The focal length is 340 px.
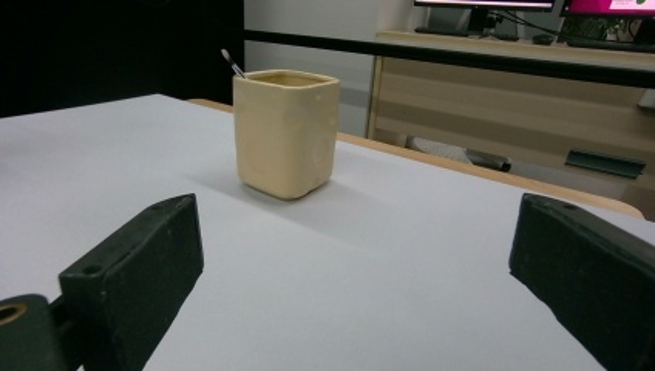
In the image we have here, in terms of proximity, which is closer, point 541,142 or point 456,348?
point 456,348

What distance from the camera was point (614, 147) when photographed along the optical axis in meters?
1.138

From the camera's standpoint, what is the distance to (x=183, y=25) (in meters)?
1.539

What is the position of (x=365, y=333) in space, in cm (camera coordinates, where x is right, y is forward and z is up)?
(2.3, 19.4, -8.5)

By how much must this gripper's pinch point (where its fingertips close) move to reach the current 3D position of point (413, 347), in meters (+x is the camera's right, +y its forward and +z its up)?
(0.040, 0.075, -0.082)

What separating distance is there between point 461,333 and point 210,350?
0.144 meters

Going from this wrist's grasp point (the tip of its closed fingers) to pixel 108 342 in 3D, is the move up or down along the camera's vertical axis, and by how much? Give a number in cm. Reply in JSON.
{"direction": "down", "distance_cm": 1.9}

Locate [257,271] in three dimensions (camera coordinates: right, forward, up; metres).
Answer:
(-0.048, 0.235, -0.060)

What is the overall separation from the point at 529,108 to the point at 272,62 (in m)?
1.208

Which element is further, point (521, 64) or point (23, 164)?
point (521, 64)

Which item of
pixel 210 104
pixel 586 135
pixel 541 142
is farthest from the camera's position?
pixel 541 142

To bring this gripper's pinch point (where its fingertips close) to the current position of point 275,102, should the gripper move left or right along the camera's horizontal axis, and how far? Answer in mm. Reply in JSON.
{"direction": "left", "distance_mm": 51}

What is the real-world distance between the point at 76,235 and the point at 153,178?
10.6cm

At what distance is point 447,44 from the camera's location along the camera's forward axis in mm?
1243

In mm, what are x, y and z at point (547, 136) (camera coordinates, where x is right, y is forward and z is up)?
(828, 1244, 185)

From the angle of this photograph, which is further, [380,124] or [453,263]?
[380,124]

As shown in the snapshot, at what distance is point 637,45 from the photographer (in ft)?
3.999

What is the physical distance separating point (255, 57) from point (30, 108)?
1004 millimetres

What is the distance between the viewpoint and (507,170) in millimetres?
2002

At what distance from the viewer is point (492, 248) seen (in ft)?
0.917

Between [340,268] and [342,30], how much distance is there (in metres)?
1.407

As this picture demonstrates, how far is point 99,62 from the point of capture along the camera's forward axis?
128.9 centimetres

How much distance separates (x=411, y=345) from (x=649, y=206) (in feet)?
5.458

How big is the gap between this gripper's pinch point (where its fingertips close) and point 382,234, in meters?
0.182

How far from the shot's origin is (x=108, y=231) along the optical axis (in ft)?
0.866

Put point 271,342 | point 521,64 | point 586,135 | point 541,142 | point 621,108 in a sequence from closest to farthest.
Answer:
point 271,342, point 521,64, point 621,108, point 586,135, point 541,142

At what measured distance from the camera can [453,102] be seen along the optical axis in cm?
138.9
